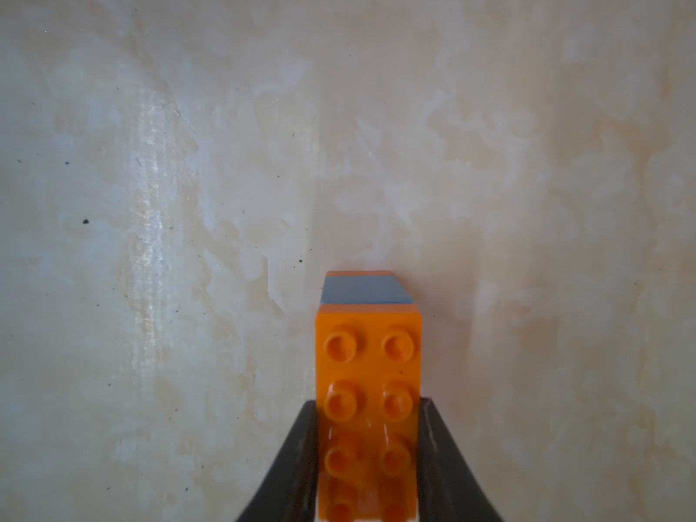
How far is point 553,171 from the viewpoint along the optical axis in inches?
5.71

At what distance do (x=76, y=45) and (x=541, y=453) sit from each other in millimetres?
301

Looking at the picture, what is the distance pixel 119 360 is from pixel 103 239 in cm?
5.5

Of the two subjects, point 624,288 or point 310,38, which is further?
point 624,288

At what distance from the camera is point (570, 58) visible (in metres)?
0.137

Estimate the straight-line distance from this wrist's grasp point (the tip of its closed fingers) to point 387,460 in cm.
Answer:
1.3

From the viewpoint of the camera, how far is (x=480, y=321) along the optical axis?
0.155 meters

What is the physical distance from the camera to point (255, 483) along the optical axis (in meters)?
0.162

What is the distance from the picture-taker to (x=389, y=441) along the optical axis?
0.298 ft

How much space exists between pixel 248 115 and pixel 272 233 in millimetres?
51

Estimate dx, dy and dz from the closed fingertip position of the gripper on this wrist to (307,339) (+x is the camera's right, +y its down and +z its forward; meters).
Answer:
(-0.026, -0.010, 0.055)

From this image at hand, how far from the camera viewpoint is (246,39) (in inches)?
5.11

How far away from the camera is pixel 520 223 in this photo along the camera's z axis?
0.148 meters

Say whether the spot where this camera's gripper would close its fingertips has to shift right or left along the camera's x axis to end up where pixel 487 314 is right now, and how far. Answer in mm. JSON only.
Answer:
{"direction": "right", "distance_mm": 70}

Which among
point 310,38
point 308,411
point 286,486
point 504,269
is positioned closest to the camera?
point 286,486

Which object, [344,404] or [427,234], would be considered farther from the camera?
[427,234]

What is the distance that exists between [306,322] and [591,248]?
15.8 centimetres

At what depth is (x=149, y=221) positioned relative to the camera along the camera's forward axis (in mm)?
140

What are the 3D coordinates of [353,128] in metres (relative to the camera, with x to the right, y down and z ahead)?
(0.003, -0.059, 0.138)

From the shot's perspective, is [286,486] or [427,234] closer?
[286,486]

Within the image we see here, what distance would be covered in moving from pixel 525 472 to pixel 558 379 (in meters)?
0.056

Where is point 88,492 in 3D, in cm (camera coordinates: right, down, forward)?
(-13.0, 10.8, 15.8)

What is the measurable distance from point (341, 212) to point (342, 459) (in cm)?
9.4

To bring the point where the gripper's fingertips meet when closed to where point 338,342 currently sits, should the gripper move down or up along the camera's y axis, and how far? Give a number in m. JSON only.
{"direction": "up", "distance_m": 0.025}

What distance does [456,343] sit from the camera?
6.16 inches

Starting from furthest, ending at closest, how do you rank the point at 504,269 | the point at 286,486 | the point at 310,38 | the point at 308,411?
1. the point at 504,269
2. the point at 310,38
3. the point at 308,411
4. the point at 286,486

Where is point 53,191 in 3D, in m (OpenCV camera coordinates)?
(-0.130, -0.029, 0.136)
